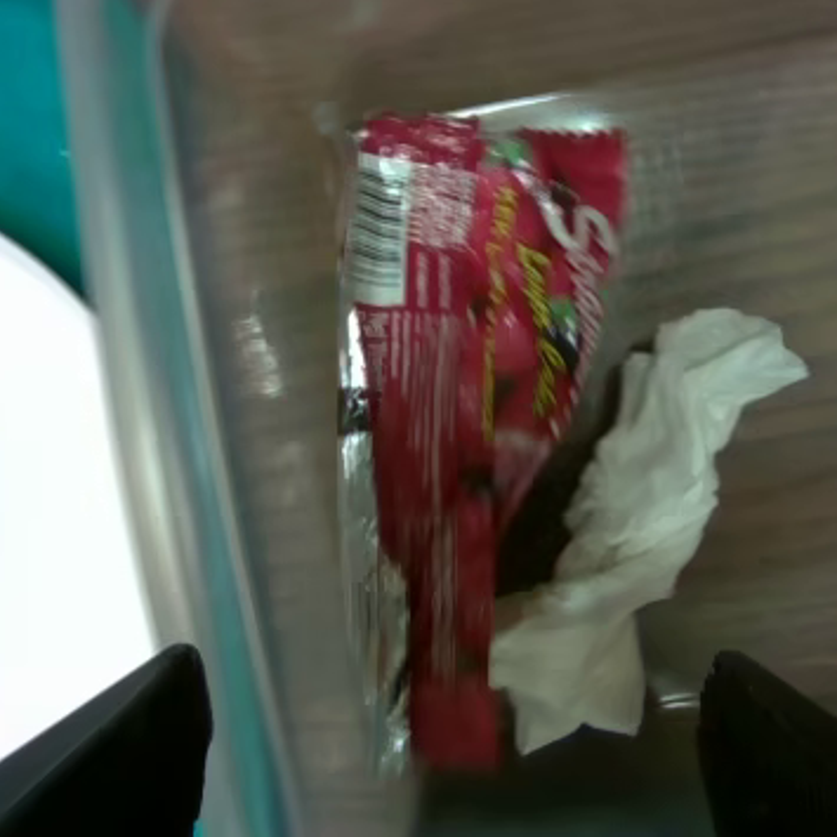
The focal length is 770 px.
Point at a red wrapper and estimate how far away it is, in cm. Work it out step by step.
Pixel: (486, 213)
Endpoints: (429, 761), (494, 137)
Span in the image = sqrt((494 - 429)**2 + (761 - 137)**2) = 627 px
Actual span ~ 13.6 cm
Depth = focal length * actual span / span in the image = 770 * 13.6 / 627 = 16.7 cm
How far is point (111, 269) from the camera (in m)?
0.186
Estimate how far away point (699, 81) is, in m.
0.187
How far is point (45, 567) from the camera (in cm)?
20.3
